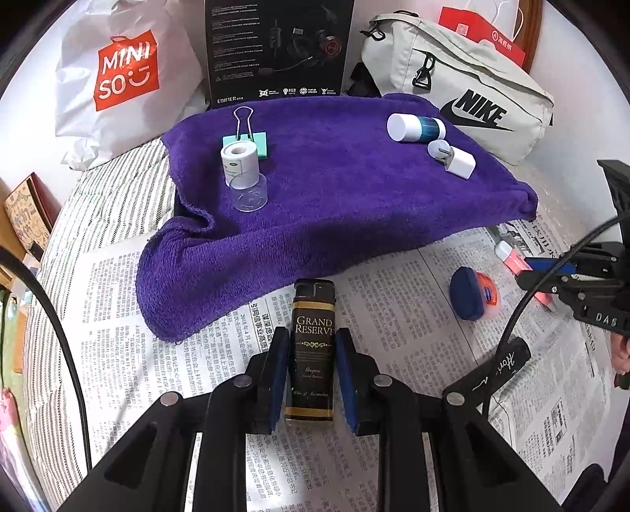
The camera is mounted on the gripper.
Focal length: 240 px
Please determine whether the spot at (460, 141) is closer to the camera than the spot at (303, 393).
1. No 2. Yes
1. No
Which is closer to where the photo was taken from, the spot at (192, 369) or the spot at (297, 161)?
1. the spot at (297, 161) 2. the spot at (192, 369)
2. the spot at (192, 369)
How much is the distance from the spot at (460, 141) to the spot at (214, 146)?
1. 604 millimetres 2. 297 millimetres
2. 297 millimetres
Which is nearer to us in this shot, the spot at (252, 297) or the spot at (345, 129)?
1. the spot at (252, 297) 2. the spot at (345, 129)
1. the spot at (252, 297)
Straight-line distance, the spot at (252, 297) to the spot at (345, 129)?
1. 228 millimetres 2. 349 millimetres
1. 228 millimetres
From this vantage point, how far off is the spot at (214, 146)?
1. 101 millimetres 2. 203 millimetres 3. 409 millimetres
2. 203 millimetres
Distance from the spot at (303, 393) to the spot at (297, 161)?
1. 97 millimetres 2. 187 millimetres
2. 187 millimetres
